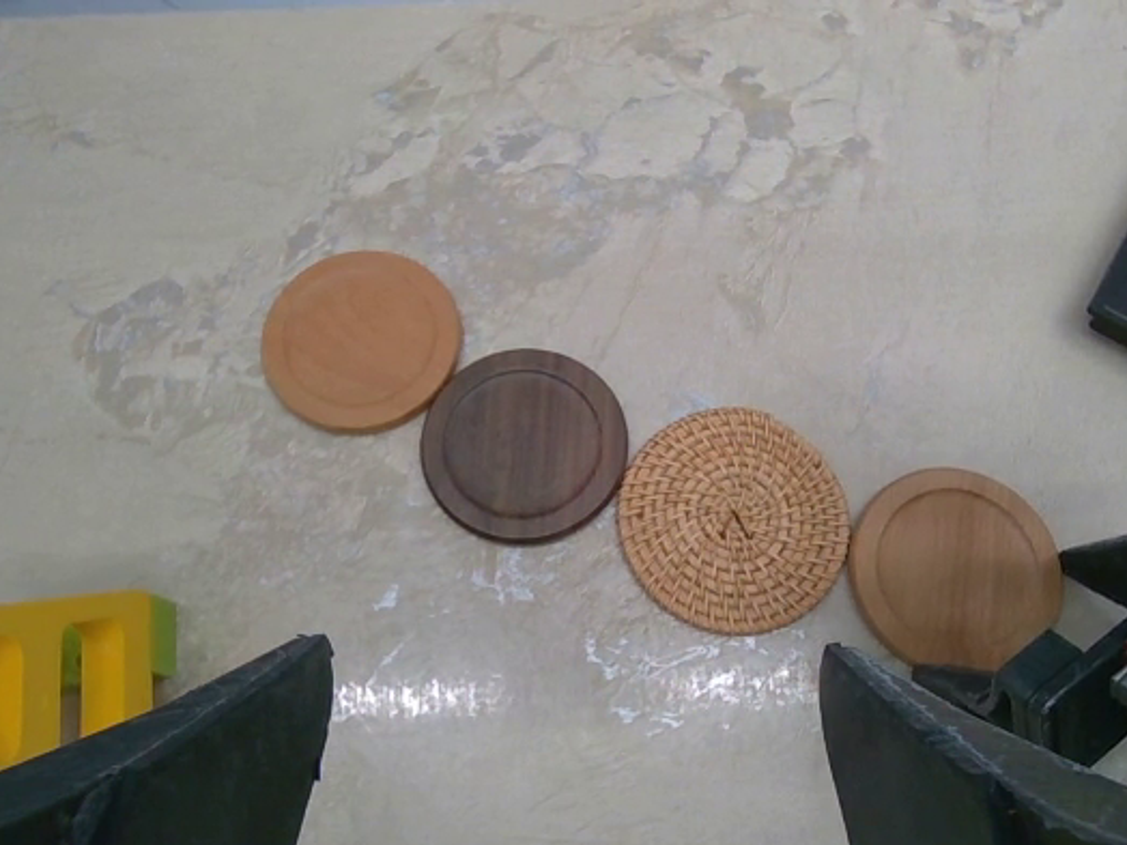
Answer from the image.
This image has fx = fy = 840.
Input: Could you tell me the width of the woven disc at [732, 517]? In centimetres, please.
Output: About 9.7 centimetres
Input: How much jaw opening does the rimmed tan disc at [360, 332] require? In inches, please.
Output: About 3.5 inches
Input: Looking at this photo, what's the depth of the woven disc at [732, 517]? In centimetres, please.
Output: About 35.6 centimetres
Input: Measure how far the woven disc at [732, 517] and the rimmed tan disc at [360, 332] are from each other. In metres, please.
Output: About 0.186 metres
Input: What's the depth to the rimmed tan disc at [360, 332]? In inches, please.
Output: About 14.9 inches
